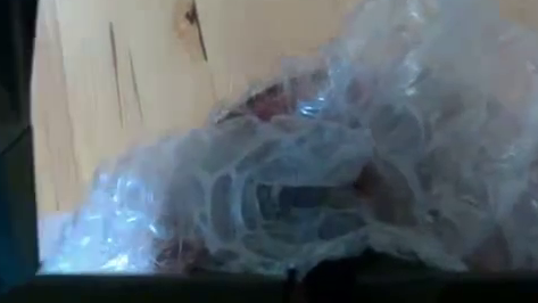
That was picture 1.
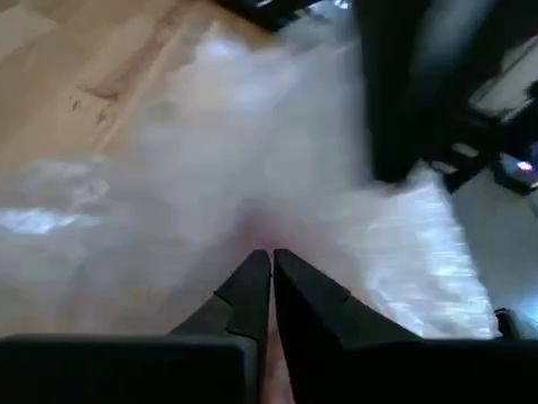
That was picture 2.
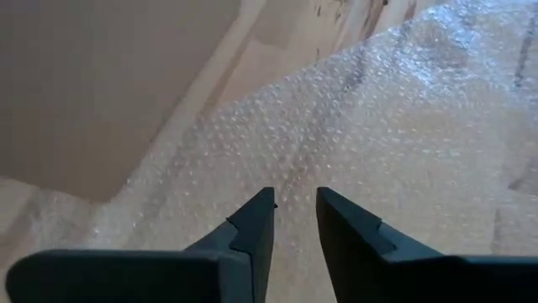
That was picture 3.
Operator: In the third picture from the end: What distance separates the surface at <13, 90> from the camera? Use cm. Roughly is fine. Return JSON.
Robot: {"value_cm": 8}
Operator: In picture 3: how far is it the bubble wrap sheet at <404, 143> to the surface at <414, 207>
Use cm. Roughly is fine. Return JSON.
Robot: {"value_cm": 6}
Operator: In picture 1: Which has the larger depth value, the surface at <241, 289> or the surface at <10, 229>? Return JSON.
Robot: {"value": "surface at <10, 229>"}
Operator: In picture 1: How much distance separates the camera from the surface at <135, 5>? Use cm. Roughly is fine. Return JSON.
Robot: {"value_cm": 21}
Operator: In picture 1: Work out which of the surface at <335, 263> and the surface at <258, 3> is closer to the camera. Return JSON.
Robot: {"value": "surface at <335, 263>"}
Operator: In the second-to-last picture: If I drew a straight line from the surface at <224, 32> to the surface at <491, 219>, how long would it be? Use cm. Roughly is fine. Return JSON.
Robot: {"value_cm": 232}
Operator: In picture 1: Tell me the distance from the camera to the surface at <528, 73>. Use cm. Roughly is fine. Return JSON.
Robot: {"value_cm": 16}
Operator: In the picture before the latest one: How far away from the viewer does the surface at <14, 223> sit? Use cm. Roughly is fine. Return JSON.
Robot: {"value_cm": 20}
